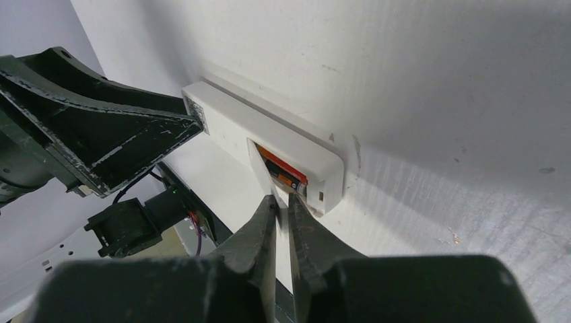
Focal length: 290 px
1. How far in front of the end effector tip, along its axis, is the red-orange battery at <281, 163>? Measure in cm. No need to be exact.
2 cm
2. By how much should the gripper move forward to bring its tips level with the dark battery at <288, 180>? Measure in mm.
17 mm
